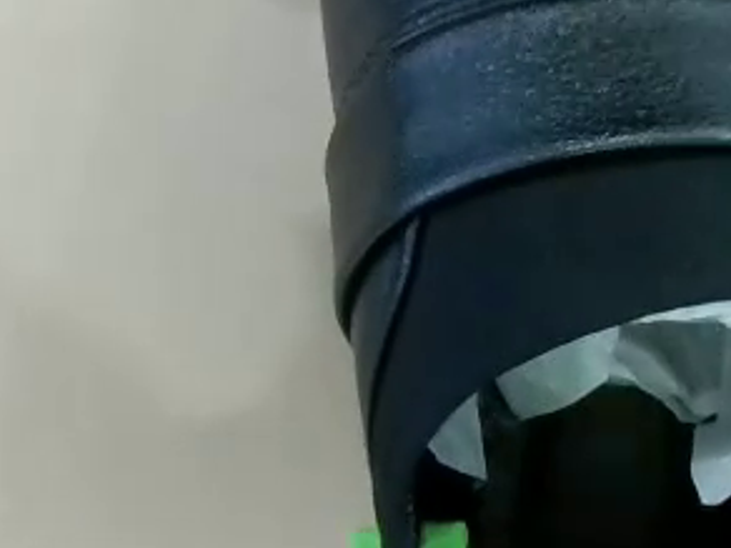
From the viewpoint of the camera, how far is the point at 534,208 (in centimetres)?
9.7

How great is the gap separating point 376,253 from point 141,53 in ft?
0.322

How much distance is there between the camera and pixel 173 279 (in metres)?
0.196

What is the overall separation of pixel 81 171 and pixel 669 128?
13.3cm

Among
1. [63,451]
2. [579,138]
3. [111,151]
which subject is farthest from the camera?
[63,451]

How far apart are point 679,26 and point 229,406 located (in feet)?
0.459

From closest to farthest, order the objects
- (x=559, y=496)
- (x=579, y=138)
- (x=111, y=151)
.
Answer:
(x=579, y=138)
(x=559, y=496)
(x=111, y=151)

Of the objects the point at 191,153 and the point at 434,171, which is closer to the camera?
the point at 434,171

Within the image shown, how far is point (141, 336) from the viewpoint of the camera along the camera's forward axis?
20.0 centimetres

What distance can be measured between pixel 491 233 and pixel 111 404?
0.133m

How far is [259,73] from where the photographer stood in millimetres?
183

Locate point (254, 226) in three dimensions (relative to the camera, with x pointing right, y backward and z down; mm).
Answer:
(-24, -192, -10)

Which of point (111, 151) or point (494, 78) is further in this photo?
point (111, 151)

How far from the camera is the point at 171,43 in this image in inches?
7.11

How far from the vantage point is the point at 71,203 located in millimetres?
191

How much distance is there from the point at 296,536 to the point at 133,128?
0.342 feet

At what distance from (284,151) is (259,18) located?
2.8 cm

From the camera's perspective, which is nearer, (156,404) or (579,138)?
(579,138)

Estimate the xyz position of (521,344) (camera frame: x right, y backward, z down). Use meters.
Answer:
(0.017, -0.096, 0.007)

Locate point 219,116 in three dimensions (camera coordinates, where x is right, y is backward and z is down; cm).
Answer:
(-3.0, -18.5, -3.3)

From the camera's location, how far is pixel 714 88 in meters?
0.095

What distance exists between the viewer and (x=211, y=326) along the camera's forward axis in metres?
0.199

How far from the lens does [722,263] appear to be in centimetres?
9.2
